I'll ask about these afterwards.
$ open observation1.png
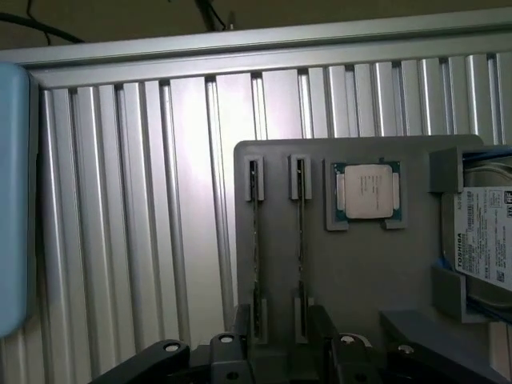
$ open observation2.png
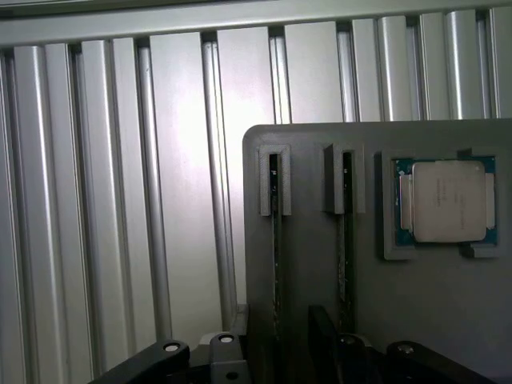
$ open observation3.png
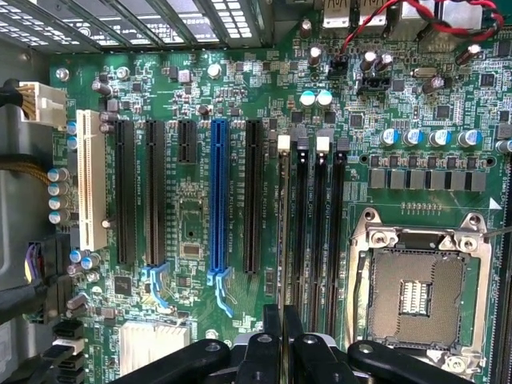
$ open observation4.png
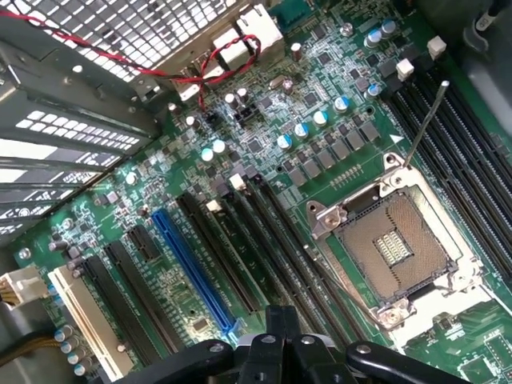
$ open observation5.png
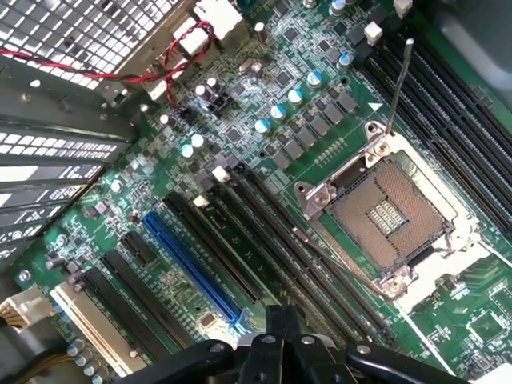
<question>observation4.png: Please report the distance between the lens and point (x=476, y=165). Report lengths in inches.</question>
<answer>7.2</answer>
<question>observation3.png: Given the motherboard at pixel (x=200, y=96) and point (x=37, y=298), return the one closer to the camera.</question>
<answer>point (x=37, y=298)</answer>
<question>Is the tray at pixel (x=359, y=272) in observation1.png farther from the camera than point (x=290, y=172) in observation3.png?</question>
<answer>Yes.</answer>
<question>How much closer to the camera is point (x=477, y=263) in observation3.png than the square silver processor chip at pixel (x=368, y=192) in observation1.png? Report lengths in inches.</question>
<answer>2.7</answer>
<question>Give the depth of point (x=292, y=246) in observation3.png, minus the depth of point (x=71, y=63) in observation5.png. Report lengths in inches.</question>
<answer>1.8</answer>
